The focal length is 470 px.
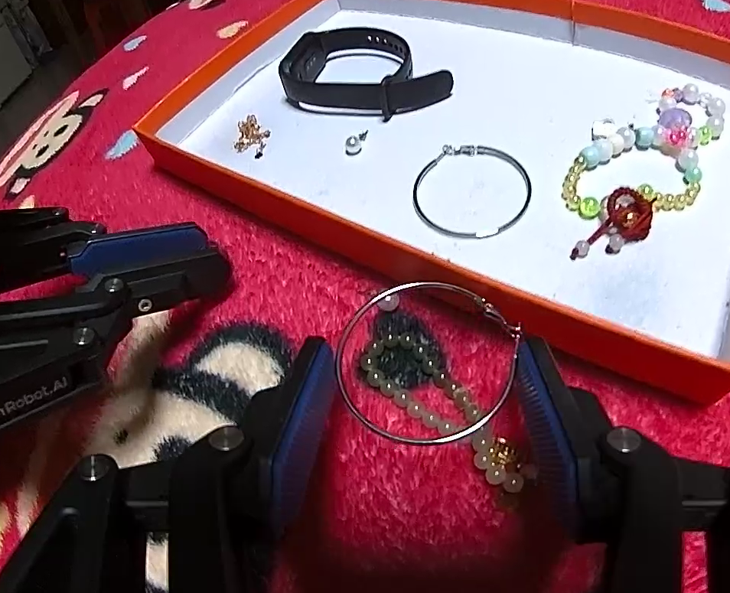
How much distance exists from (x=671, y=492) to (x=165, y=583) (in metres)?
0.154

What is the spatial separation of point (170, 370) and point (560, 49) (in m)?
0.262

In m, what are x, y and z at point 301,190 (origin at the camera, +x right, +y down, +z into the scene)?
(-0.030, -0.048, 0.213)

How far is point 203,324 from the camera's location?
18.6cm

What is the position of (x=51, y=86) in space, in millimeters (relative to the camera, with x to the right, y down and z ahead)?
(-2452, -1443, 2713)

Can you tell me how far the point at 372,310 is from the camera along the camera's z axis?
171 millimetres

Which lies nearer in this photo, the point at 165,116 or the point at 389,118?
the point at 389,118

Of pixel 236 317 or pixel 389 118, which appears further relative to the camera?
pixel 389 118

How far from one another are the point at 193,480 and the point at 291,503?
2.0cm

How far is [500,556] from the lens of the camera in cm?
11.6

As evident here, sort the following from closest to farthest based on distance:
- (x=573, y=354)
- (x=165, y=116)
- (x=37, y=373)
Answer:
(x=37, y=373) → (x=573, y=354) → (x=165, y=116)

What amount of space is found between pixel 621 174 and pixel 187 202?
21.2 cm

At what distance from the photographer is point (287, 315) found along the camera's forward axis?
0.178 meters

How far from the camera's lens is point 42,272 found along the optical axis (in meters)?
0.166

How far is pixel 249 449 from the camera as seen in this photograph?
0.084 metres

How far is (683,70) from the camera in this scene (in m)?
0.192

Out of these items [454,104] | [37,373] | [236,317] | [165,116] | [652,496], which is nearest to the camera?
[652,496]

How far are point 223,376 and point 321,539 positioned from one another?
70 mm

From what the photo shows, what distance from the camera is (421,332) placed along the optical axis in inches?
6.41

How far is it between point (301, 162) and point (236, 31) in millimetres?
230

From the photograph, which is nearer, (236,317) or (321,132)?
(236,317)

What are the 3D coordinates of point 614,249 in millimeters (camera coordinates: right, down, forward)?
(91, -15, 153)

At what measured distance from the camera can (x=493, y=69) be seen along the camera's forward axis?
229 mm
